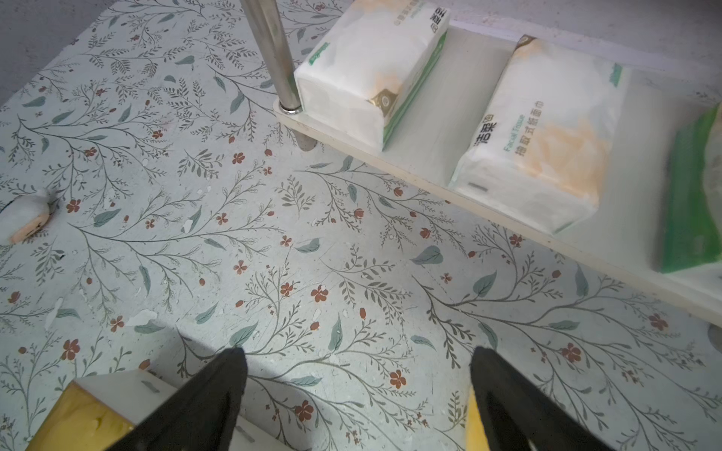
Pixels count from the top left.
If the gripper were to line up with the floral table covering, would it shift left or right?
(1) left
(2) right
1
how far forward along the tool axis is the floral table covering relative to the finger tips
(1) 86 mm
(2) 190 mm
2
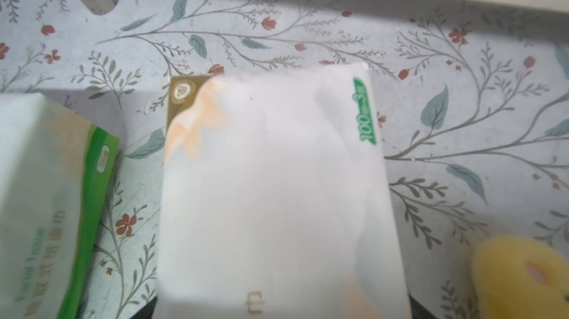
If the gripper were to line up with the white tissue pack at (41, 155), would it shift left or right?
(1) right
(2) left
2
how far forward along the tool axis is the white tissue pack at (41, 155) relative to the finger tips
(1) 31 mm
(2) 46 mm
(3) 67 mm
1
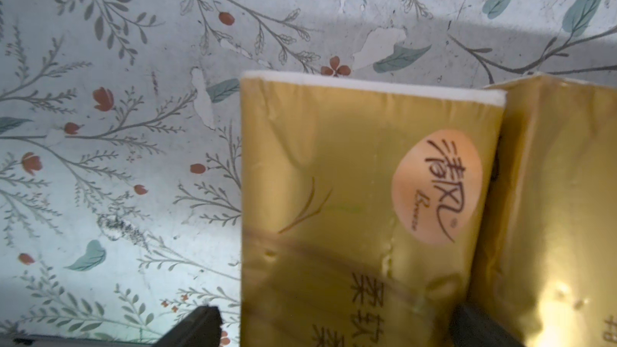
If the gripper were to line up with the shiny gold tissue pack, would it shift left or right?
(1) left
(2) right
2
